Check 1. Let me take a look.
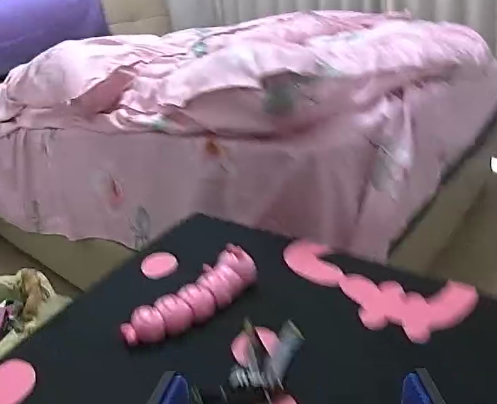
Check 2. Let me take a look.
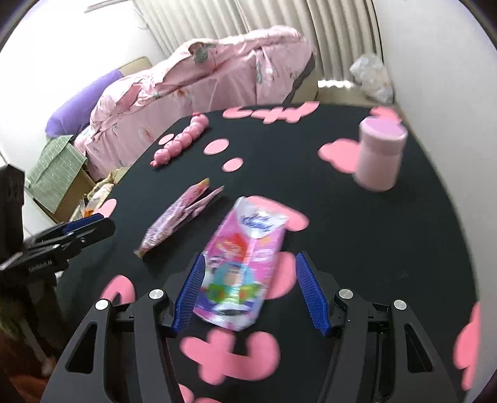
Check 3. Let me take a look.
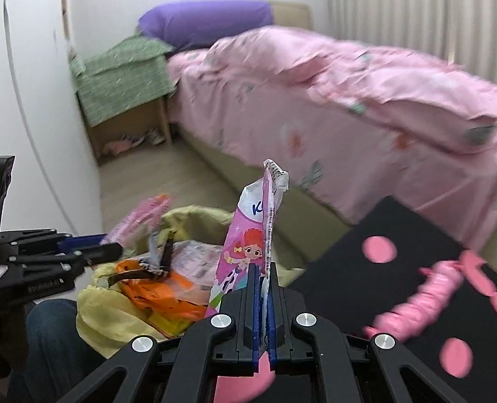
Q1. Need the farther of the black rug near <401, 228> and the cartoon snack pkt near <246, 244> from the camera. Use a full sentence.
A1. In terms of distance to the camera, between the black rug near <401, 228> and the cartoon snack pkt near <246, 244> the larger belongs to the black rug.

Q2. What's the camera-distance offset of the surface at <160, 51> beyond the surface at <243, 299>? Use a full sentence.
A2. The surface at <160, 51> is farther from the camera than the surface at <243, 299> by 48.5 inches.

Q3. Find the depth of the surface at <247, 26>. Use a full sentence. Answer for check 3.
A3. The distance between the lens and the surface at <247, 26> is 67.9 inches.

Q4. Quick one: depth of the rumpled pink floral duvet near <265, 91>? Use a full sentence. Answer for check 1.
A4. The depth of the rumpled pink floral duvet near <265, 91> is 20.5 inches.

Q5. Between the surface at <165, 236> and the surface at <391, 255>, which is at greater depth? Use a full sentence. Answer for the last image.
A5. Depth comparison of the surface at <165, 236> and the surface at <391, 255>: the farther is the surface at <165, 236>.

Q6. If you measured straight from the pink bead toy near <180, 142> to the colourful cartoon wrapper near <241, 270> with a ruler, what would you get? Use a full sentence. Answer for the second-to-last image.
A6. Between the pink bead toy near <180, 142> and the colourful cartoon wrapper near <241, 270>, the distance is 10.2 inches.

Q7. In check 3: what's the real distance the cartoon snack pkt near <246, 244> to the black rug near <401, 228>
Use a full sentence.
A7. distance from the cartoon snack pkt near <246, 244> to the black rug near <401, 228> is roughly 10.6 inches

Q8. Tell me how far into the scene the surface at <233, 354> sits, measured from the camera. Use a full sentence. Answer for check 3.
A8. The depth of the surface at <233, 354> is 2.6 inches.

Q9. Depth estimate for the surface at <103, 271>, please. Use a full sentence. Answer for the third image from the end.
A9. In camera coordinates, the surface at <103, 271> has a depth of 42.1 inches.

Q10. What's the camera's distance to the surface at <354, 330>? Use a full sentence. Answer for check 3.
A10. The distance from the camera to the surface at <354, 330> comes out to 7.9 inches.

